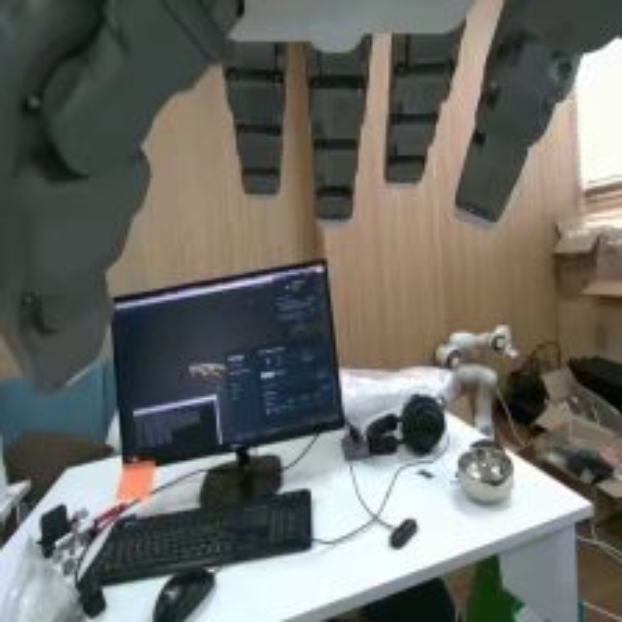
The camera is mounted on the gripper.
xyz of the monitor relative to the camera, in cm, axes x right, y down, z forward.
(-20.4, 10.3, 93.3)
